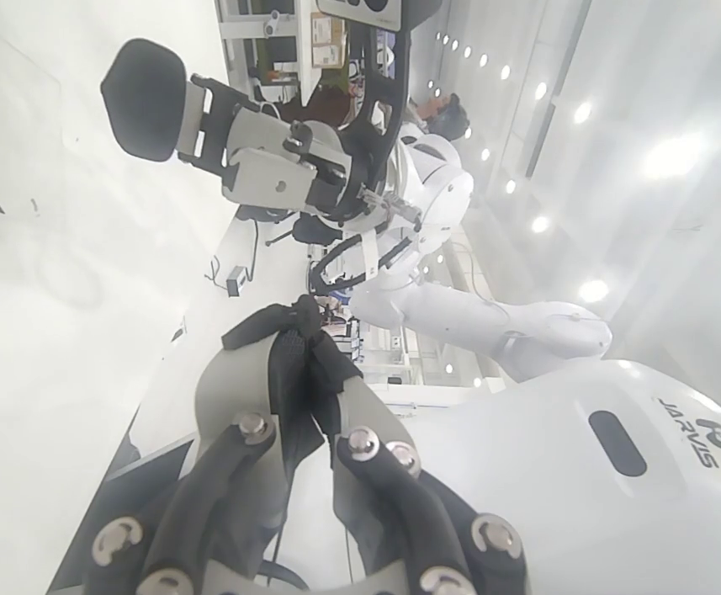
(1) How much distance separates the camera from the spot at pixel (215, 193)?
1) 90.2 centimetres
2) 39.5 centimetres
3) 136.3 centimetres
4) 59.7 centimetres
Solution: 4)
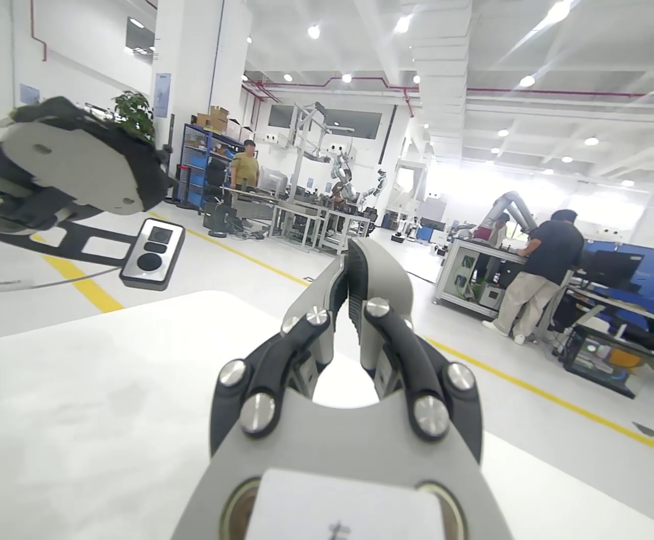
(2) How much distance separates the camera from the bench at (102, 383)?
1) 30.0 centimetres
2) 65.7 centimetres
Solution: 1)
